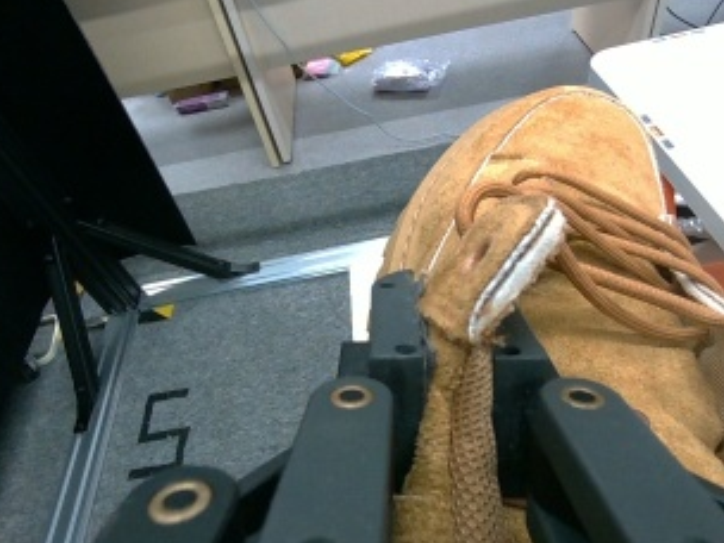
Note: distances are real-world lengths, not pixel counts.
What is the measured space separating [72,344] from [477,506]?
1.367m

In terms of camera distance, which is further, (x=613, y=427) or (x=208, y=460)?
(x=208, y=460)

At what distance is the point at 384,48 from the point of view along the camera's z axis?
2303mm

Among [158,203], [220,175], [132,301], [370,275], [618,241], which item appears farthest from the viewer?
[220,175]

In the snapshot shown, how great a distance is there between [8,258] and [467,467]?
1.357 m

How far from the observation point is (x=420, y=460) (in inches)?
3.07

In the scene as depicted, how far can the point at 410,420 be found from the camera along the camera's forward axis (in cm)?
8.1

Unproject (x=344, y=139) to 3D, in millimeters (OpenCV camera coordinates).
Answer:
(-61, -474, 1864)

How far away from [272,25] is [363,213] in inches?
23.19

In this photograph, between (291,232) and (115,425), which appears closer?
(115,425)

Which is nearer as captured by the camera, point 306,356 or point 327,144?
point 306,356

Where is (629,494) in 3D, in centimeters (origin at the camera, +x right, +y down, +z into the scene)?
(2.8, 2.3, 5.2)

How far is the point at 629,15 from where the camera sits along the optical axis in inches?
63.40

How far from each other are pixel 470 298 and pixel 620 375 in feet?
0.231

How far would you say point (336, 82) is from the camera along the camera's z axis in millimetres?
2156

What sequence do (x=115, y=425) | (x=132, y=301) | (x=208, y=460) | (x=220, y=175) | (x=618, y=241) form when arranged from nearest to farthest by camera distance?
(x=618, y=241) → (x=208, y=460) → (x=115, y=425) → (x=132, y=301) → (x=220, y=175)

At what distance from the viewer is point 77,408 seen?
4.028ft

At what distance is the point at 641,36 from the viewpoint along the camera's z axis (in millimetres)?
1569

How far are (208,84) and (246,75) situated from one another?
77.8cm

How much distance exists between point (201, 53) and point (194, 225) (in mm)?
514

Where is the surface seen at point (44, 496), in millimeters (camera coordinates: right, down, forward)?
(-669, 475, 1116)

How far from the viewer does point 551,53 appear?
6.639ft

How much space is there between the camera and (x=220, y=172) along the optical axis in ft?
6.095
